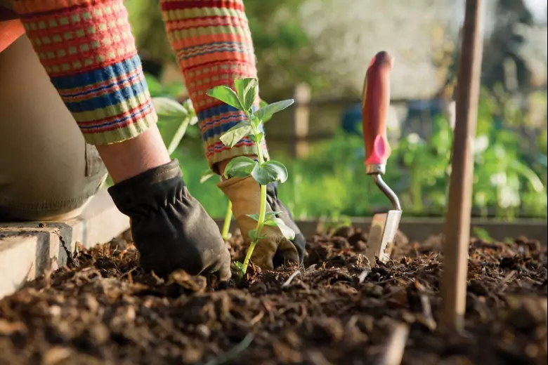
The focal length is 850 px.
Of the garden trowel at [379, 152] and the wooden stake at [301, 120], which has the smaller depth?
the garden trowel

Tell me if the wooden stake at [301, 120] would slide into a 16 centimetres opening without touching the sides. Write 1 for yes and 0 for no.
1

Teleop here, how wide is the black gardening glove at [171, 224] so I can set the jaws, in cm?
8.9 centimetres

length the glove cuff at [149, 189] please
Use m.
0.084 metres

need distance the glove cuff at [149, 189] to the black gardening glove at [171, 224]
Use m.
0.048 metres

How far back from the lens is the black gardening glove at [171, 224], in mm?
988 millimetres

